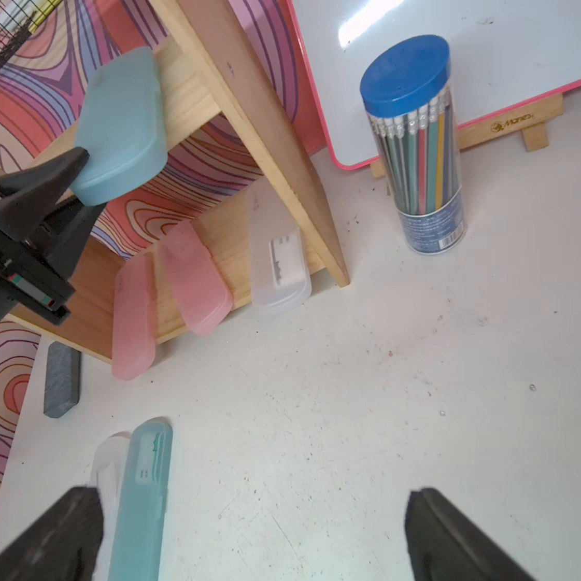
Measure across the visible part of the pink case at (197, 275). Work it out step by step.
Physical size ≈ 8.1 cm
Endpoints: (171, 290), (216, 266)
Size in pixels = √((216 - 171)² + (290 - 266)²) = 51 px
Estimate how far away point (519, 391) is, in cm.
32.0
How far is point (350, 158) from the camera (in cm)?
47.5
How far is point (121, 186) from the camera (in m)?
0.264
